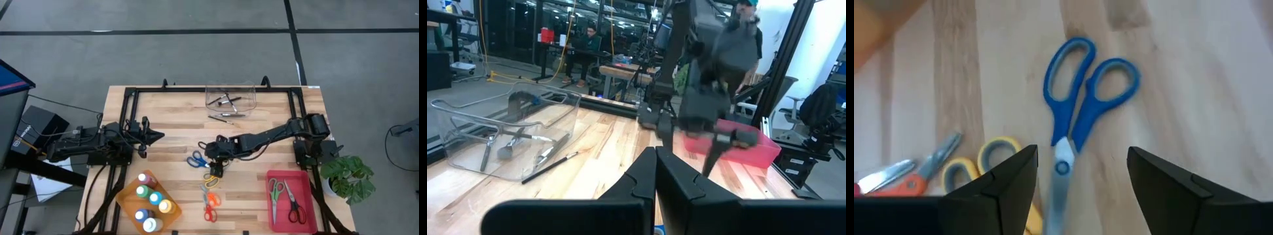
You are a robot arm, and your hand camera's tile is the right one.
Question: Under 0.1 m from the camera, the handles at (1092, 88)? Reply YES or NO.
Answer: NO.

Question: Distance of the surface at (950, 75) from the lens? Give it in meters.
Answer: 0.211 m.

